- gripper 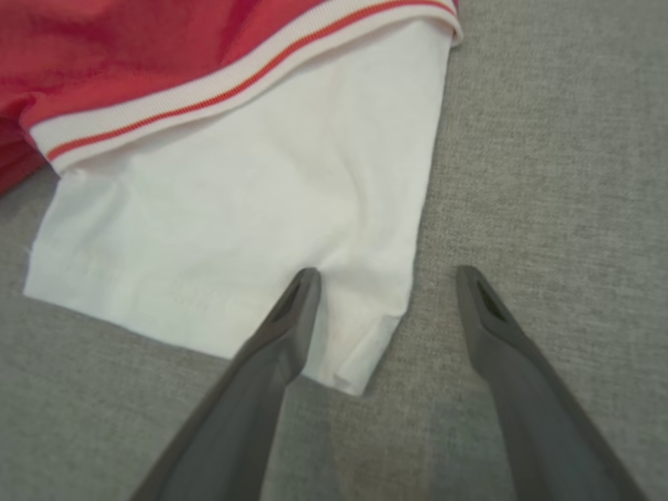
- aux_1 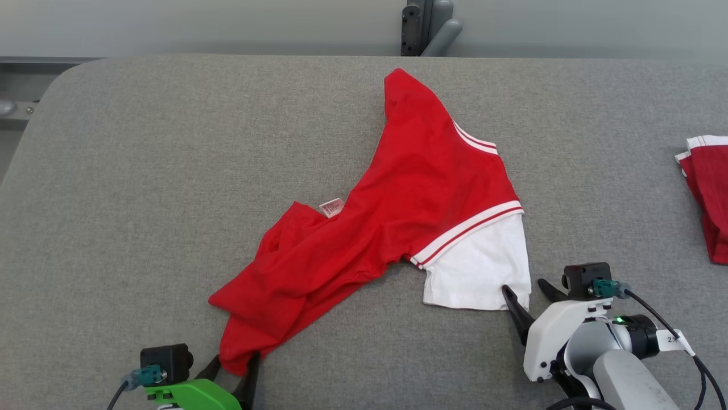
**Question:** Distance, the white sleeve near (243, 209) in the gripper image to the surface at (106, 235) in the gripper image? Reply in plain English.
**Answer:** As the crow flies, the white sleeve near (243, 209) in the gripper image to the surface at (106, 235) in the gripper image is 5.0 cm.

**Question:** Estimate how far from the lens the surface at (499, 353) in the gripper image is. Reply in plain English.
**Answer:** In camera coordinates, the surface at (499, 353) in the gripper image has a depth of 7.2 cm.

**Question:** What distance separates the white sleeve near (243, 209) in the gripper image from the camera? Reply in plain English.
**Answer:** Measured from the camera, the white sleeve near (243, 209) in the gripper image is 11.5 cm away.

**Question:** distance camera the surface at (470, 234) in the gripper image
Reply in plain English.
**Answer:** The distance between the lens and the surface at (470, 234) in the gripper image is 9.5 cm.

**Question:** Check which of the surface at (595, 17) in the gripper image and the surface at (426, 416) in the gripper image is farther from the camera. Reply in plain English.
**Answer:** Out of the surface at (595, 17) in the gripper image and the surface at (426, 416) in the gripper image, the one further from the camera is the surface at (595, 17) in the gripper image.

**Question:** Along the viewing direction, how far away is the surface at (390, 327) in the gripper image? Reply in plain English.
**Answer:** The scene depth at the surface at (390, 327) in the gripper image is 9.1 cm.

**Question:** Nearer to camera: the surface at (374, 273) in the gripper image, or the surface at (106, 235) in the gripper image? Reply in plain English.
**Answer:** Of the surface at (374, 273) in the gripper image and the surface at (106, 235) in the gripper image, the one in front from the camera's view is the surface at (374, 273) in the gripper image.

